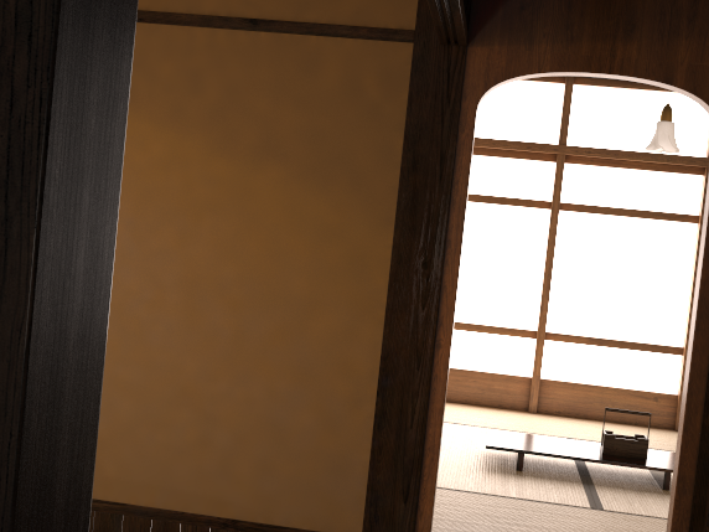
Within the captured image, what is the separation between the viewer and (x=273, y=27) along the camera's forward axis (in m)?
4.46

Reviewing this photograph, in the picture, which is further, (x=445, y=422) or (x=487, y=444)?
(x=445, y=422)

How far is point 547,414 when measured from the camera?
8490 mm

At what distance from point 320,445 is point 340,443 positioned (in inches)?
3.3

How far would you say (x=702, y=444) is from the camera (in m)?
4.26

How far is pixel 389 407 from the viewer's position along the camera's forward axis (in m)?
4.42

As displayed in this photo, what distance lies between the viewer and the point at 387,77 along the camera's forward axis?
4.41 m

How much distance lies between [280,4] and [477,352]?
340 inches

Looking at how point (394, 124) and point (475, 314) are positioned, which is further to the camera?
point (475, 314)

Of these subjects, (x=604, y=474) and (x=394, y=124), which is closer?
(x=394, y=124)

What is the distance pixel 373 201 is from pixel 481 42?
75 cm

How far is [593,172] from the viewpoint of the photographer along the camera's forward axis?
12.7 m

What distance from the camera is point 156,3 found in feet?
14.9

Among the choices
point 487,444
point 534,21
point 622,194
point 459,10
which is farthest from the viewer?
point 622,194

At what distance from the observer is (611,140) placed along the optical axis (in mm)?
12664

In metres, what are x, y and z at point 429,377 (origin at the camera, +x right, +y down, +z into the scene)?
(0.30, 0.45, 4.39)

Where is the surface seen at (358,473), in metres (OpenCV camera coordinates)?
(0.02, 0.84, 4.44)

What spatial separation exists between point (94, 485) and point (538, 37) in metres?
2.58

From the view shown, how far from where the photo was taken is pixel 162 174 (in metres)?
4.54

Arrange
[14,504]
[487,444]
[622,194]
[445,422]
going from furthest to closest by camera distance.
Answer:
[622,194] → [445,422] → [487,444] → [14,504]

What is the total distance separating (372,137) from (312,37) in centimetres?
47

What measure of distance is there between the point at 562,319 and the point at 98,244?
40.3 feet

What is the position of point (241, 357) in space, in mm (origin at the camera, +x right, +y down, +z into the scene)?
(-467, 378, 4503)
